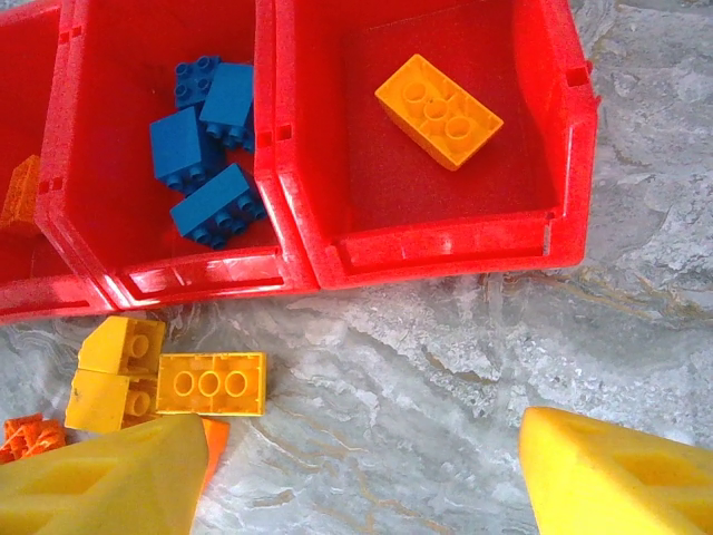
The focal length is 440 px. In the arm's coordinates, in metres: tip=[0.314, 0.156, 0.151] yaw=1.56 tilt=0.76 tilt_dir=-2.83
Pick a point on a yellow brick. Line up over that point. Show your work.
Yellow brick: pixel (204, 383)
Spot straight below the gripper: (440, 407)
Gap right in the image ≈ -0.121 m
Gap up in the image ≈ 0.014 m
Image right, in the arm's axes = (cos(yaw), sin(yaw)) = (cos(1.56), sin(1.56)) = (0.011, 1.000)
Image up, in the arm's axes = (-sin(yaw), cos(yaw)) = (-1.000, 0.011)
Move = gap right × image right + gap up × image up = -0.121 × (0.011, 1.000) + 0.014 × (-1.000, 0.011) = (-0.015, -0.121) m
New position = tip + move = (0.314, 0.156) + (-0.015, -0.121) = (0.299, 0.035) m
Length of the move = √((-0.015)² + (-0.121)²) = 0.122 m
Lined up before moving (within 0.02 m)? 0.122 ≥ 0.02, so no
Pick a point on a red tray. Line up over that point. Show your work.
Red tray: pixel (382, 216)
Spot straight below the gripper: (440, 407)
Gap right in the image ≈ -0.024 m
Gap up in the image ≈ 0.102 m
Image right, in the arm's axes = (cos(yaw), sin(yaw)) = (cos(1.56), sin(1.56)) = (0.011, 1.000)
Image up, in the arm's axes = (-sin(yaw), cos(yaw)) = (-1.000, 0.011)
Move = gap right × image right + gap up × image up = -0.024 × (0.011, 1.000) + 0.102 × (-1.000, 0.011) = (-0.102, -0.023) m
New position = tip + move = (0.314, 0.156) + (-0.102, -0.023) = (0.212, 0.133) m
Length of the move = √((-0.102)² + (-0.023)²) = 0.105 m
Lined up before moving (within 0.02 m)? 0.105 ≥ 0.02, so no
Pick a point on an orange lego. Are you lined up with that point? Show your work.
Orange lego: pixel (429, 106)
Spot straight below the gripper: (440, 407)
Gap right in the image ≈ 0.008 m, ignoring height (the point only appears left of the landing spot because of the viewpoint)
Gap up in the image ≈ 0.151 m
Image right, in the arm's axes = (cos(yaw), sin(yaw)) = (cos(1.56), sin(1.56)) = (0.011, 1.000)
Image up, in the arm's axes = (-sin(yaw), cos(yaw)) = (-1.000, 0.011)
Move = gap right × image right + gap up × image up = 0.008 × (0.011, 1.000) + 0.151 × (-1.000, 0.011) = (-0.151, 0.010) m
New position = tip + move = (0.314, 0.156) + (-0.151, 0.010) = (0.163, 0.166) m
Length of the move = √((-0.151)² + 0.010²) = 0.151 m
Lined up (within 0.02 m)? 0.151 ≥ 0.02, so no
